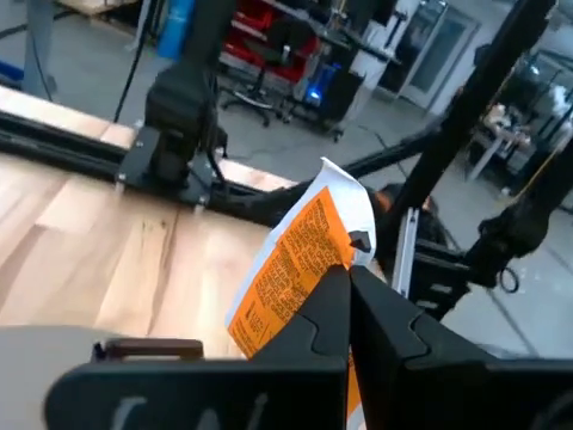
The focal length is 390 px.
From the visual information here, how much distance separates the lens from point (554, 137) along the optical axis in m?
4.707

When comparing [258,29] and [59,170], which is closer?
[59,170]

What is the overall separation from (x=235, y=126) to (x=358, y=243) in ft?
10.671

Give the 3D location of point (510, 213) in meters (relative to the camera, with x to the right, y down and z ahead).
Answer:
(0.406, -0.003, 0.671)

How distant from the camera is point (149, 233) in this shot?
1.605ft

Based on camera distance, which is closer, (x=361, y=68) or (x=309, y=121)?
(x=361, y=68)

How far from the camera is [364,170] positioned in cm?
56.6

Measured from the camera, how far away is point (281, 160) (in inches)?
119.74

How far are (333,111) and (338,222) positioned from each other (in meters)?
4.017

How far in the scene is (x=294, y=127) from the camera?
3847 millimetres

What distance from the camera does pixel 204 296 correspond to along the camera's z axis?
438mm

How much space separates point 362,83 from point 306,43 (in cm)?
71.9

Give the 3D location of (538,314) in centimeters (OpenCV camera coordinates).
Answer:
(180.4, 71.2, 261.3)

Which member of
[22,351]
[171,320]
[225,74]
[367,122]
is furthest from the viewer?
[367,122]

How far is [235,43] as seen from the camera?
3.749 meters

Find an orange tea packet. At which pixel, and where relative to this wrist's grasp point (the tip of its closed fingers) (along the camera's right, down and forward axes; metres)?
(300,258), offset (-0.013, -0.006, 0.014)

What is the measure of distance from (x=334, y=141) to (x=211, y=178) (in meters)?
3.535

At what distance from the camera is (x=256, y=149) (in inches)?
119.02
